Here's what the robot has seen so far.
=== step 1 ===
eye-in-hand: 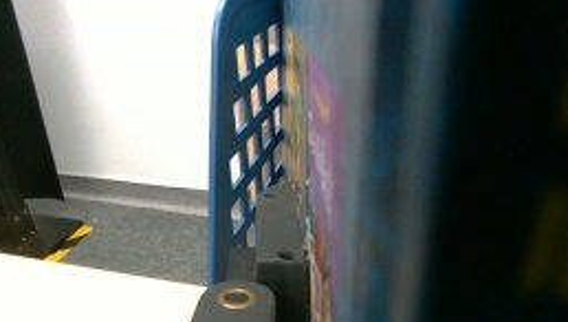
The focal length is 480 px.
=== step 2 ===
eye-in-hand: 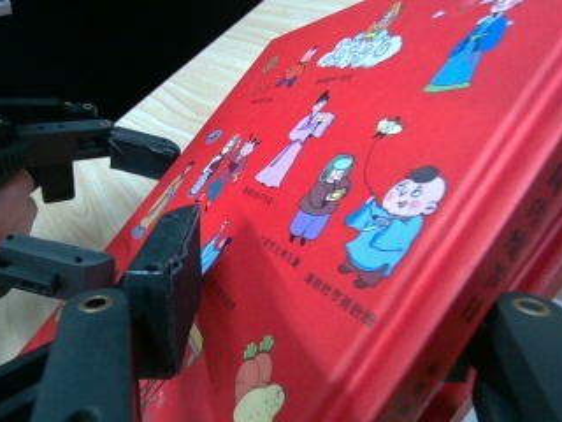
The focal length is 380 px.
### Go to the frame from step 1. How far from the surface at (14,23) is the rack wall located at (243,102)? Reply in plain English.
Best guess: 1.32 meters.

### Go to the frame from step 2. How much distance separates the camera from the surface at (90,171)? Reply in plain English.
0.32 meters.

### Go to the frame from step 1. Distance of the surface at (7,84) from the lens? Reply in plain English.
Close to 1.34 meters.

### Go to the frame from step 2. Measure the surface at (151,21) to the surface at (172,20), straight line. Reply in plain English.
It comes to 0.08 meters.

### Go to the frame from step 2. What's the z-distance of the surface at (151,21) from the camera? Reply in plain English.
1.24 meters.

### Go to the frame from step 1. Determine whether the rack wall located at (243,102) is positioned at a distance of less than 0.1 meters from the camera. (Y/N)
N

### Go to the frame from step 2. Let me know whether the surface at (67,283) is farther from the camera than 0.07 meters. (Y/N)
Y

